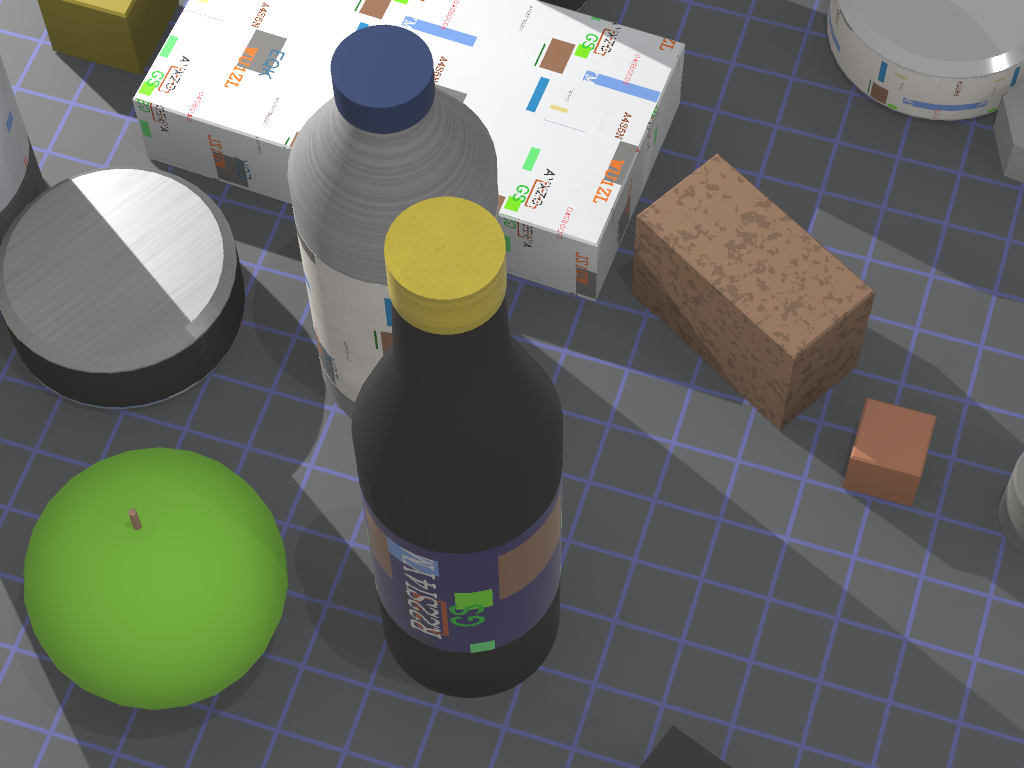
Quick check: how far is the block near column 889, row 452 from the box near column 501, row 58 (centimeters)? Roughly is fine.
Approx. 20 cm.
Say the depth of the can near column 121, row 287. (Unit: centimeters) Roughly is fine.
Approx. 78 cm.
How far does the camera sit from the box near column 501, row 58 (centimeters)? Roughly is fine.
Approx. 82 cm.
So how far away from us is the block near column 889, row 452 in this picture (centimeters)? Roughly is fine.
Approx. 75 cm.
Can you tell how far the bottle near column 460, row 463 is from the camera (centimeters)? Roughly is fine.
Approx. 60 cm.
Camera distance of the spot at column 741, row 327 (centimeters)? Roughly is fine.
Approx. 76 cm.
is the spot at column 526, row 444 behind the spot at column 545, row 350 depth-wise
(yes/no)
No.
